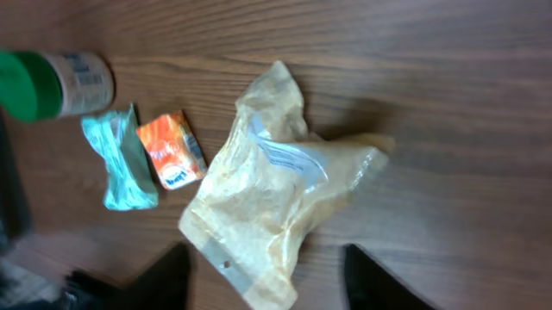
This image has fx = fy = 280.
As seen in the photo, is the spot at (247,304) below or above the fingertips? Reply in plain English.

In the photo, the spot at (247,304) is below the fingertips.

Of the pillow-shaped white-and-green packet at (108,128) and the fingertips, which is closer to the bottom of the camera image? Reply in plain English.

The fingertips are nearer the bottom of the camera image than the pillow-shaped white-and-green packet at (108,128).

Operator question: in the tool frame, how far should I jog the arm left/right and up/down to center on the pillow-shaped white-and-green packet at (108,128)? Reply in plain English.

Shift 19.0 centimetres to the left and 3.5 centimetres down.

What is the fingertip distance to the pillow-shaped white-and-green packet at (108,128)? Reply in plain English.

29.9 centimetres in a straight line.

